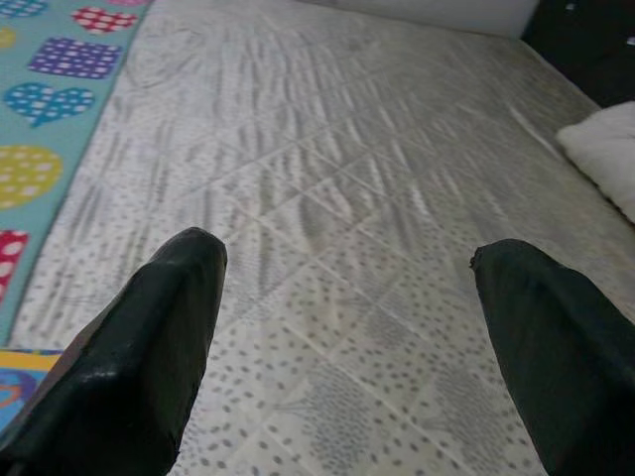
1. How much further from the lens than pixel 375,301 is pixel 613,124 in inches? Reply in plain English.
12.5 in farther.
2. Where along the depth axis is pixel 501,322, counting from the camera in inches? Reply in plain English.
Roughly 3.6 in.
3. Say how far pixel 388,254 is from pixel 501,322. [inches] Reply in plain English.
Somewhere around 19.1 in.
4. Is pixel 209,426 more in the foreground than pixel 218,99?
Yes.
